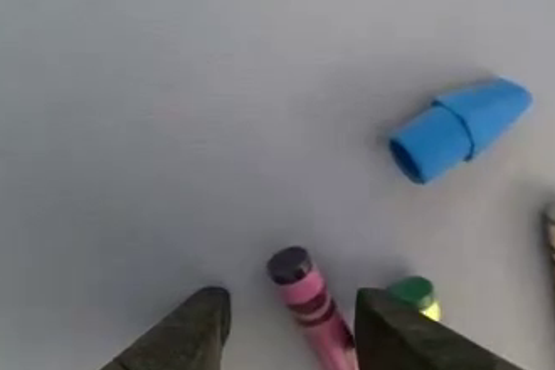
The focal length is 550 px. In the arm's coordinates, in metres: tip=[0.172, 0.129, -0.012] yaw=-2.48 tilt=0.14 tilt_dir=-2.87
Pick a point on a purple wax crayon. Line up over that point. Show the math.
Purple wax crayon: at (327, 345)
Going straight down, the gripper lands at: (285, 325)
Error right in the picture ≈ 0.007 m
Error up in the picture ≈ -0.003 m
Picture right, in the arm's axes = (cos(yaw), sin(yaw)) = (cos(-2.48), sin(-2.48)) = (-0.789, -0.614)
Picture up, in the arm's axes = (-sin(yaw), cos(yaw)) = (0.614, -0.789)
Move = error right · picture right + error up · picture up = 0.007 · (-0.789, -0.614) + (-0.003) · (0.614, -0.789) = (-0.007, -0.002) m
Goal = tip + move = (0.172, 0.129) + (-0.007, -0.002) = (0.165, 0.127) m
Length of the move = √((-0.007)² + (-0.002)²) = 0.007 m
Lined up before moving (within 0.02 m)? 0.007 < 0.02, so yes
